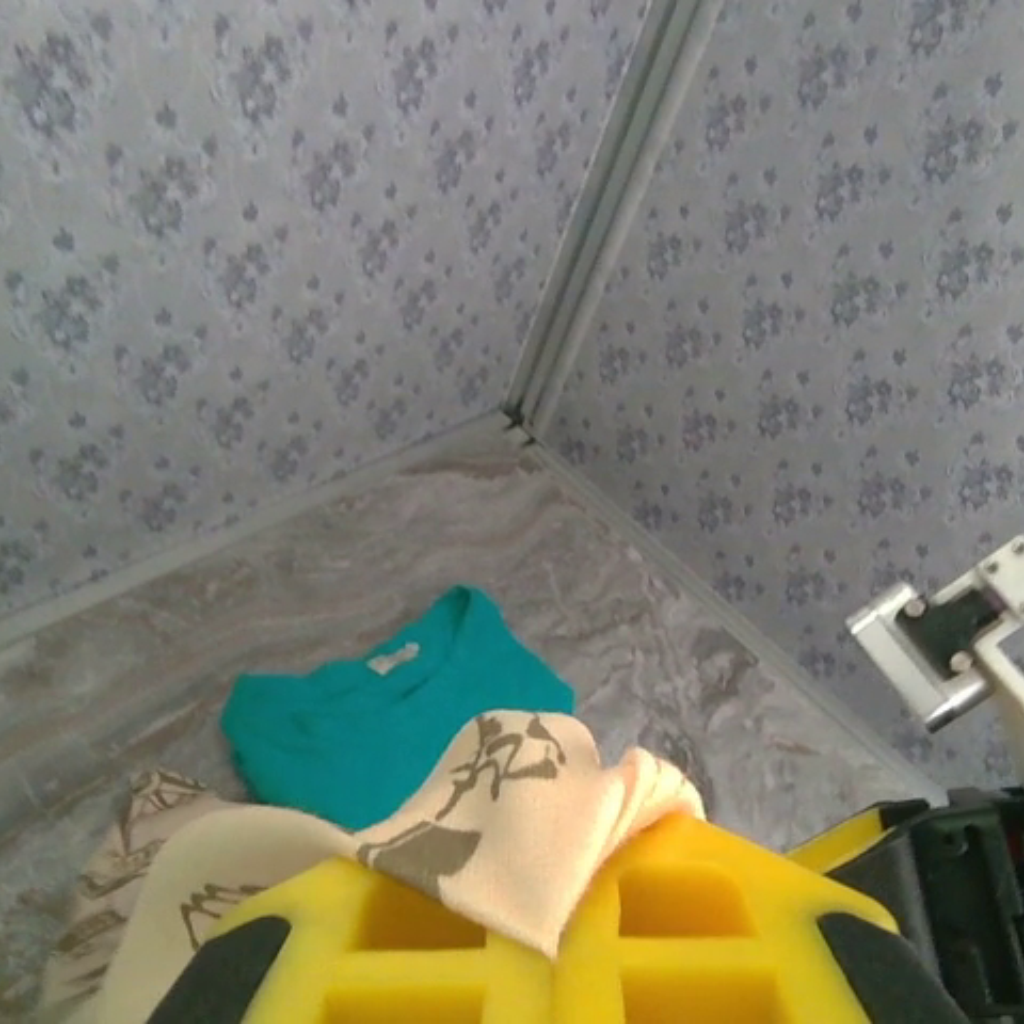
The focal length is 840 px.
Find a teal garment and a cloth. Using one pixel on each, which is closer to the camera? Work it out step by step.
Teal garment: pixel (338, 741), depth ≈ 55.1 cm
Cloth: pixel (517, 816), depth ≈ 7.6 cm
Compare the depths: 7.6 < 55.1
Answer: cloth
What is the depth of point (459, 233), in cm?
69.2
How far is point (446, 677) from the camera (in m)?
0.618
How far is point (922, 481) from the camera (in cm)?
70.6
